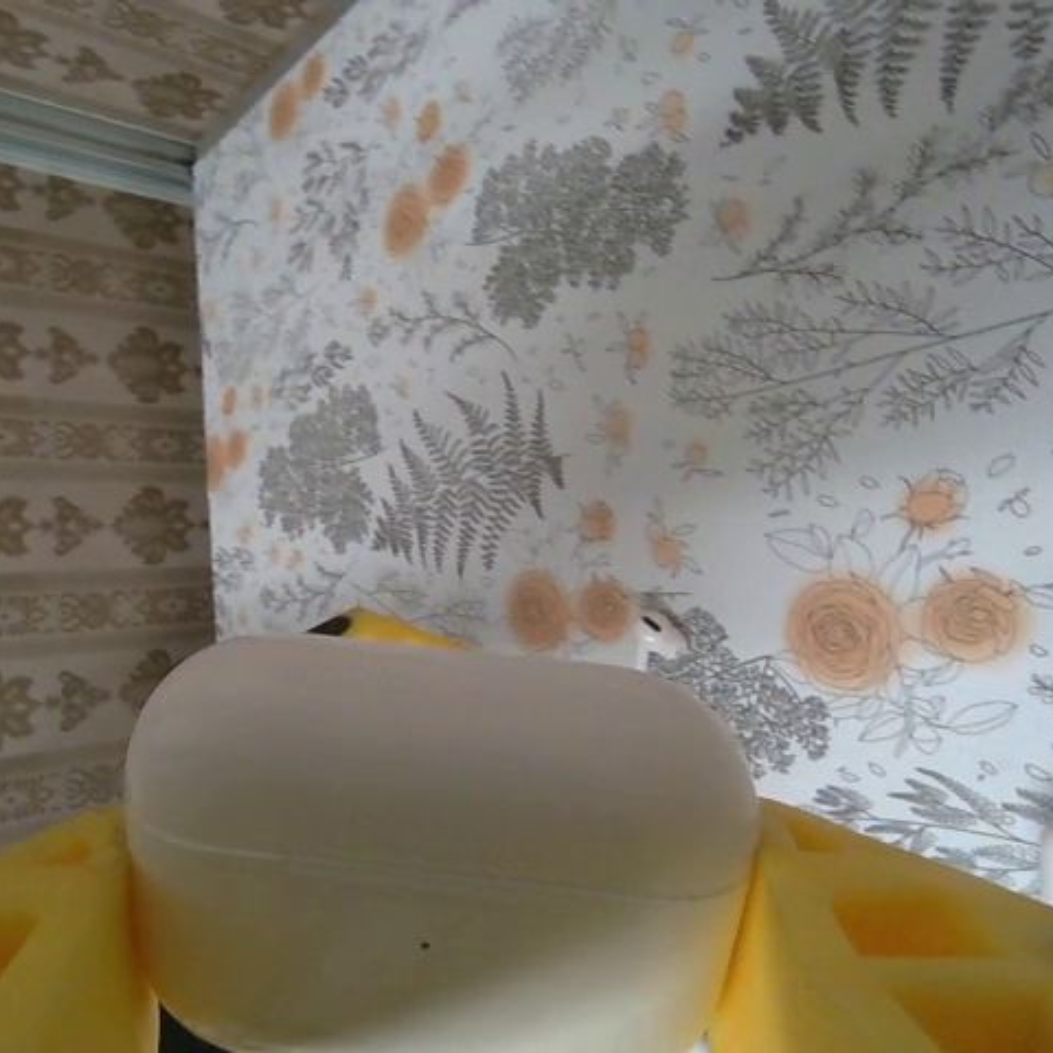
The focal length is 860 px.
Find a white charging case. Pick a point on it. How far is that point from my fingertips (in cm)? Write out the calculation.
Where the fingertips would meet: at (429, 852), depth ≈ 9.3 cm
White charging case: at (404, 850), depth ≈ 7.5 cm
Forward = object depth - fingertip depth = 7.5 - 9.3 = -1.8 cm
Right of the fingertips ≈ -0.2 cm
Down from the fingertips ≈ -0.7 cm
Distance = sqrt(forward^2 + right^2 + down^2) = sqrt((-1.8)^2 + (-0.2)^2 + (-0.7)^2) = 1.9 cm
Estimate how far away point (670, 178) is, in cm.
35.5
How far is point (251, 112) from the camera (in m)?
0.636
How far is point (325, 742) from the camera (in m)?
0.078
